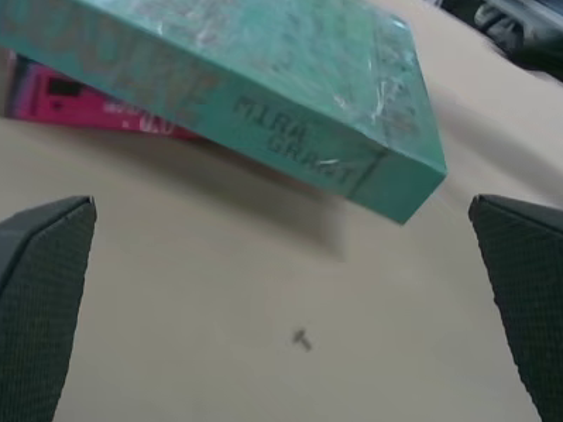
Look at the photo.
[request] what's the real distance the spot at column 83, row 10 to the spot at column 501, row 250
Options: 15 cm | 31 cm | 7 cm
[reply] 15 cm
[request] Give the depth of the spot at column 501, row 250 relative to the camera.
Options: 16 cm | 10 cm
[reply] 10 cm
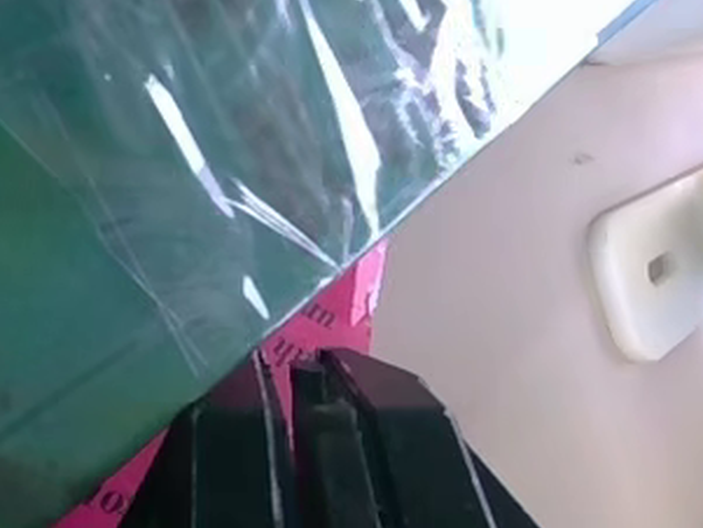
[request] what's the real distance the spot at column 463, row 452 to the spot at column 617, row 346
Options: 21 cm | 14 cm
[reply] 21 cm
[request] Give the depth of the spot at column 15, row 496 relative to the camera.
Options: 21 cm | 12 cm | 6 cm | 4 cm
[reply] 6 cm
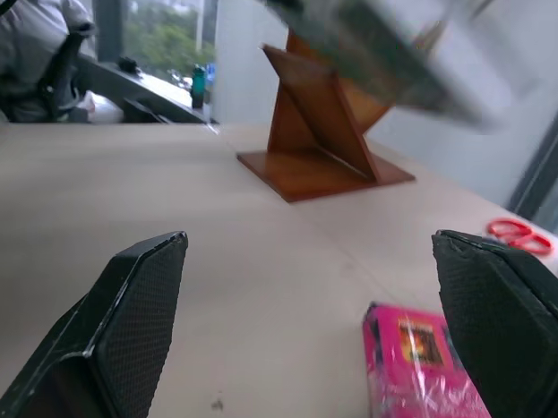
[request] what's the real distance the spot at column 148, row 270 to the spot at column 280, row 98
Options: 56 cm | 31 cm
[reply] 56 cm
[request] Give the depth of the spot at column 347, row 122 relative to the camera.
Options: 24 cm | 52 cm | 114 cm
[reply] 52 cm
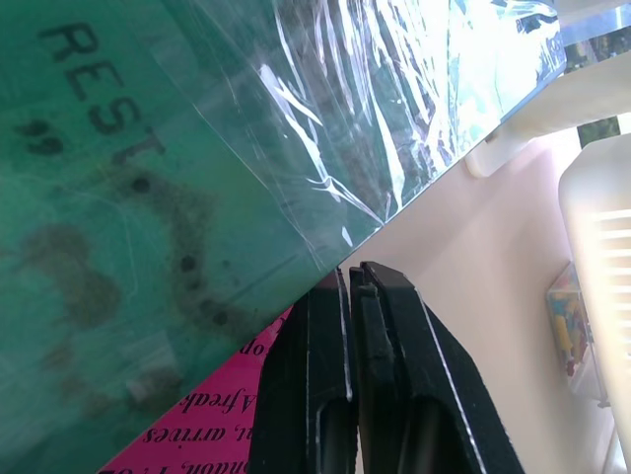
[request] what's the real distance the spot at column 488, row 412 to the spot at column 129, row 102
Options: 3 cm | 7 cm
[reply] 7 cm
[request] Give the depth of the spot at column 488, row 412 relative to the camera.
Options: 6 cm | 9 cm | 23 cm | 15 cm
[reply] 6 cm
